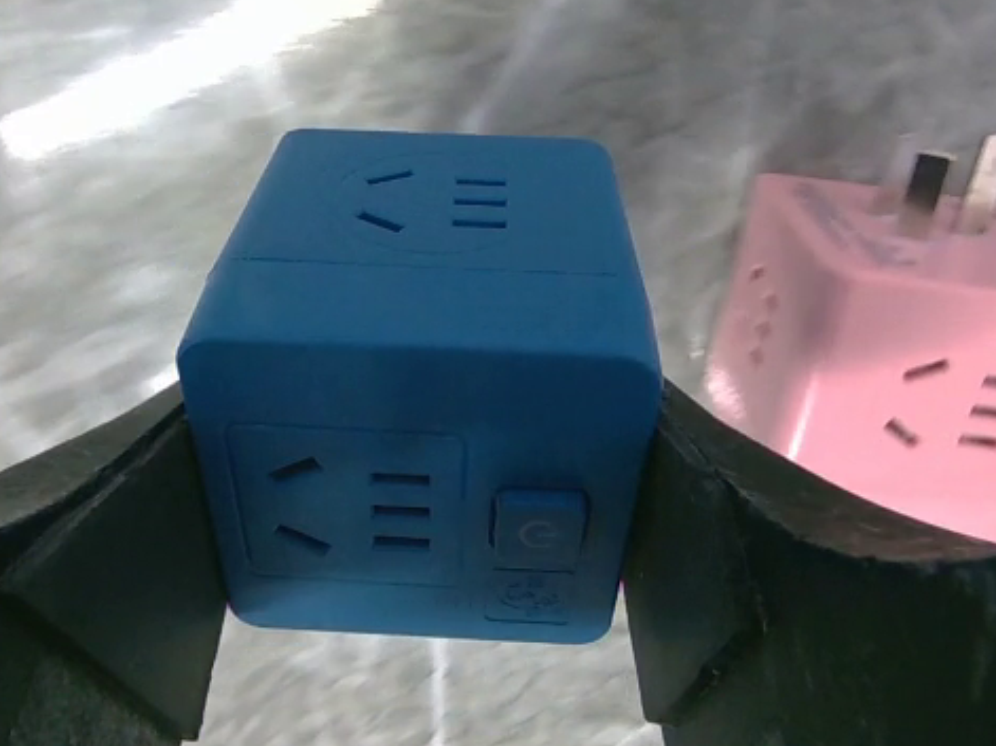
[request] Looking at this photo, is the plug at column 914, row 343 or the blue cube adaptor at column 421, row 375 farther from where the picture was taken?
[reply] The plug
[request] I need the width of the blue cube adaptor at column 421, row 375.
[reply] 0.059 metres
[request] How much is the distance from the blue cube adaptor at column 421, row 375 to the plug at column 914, row 343?
[reply] 0.097 metres
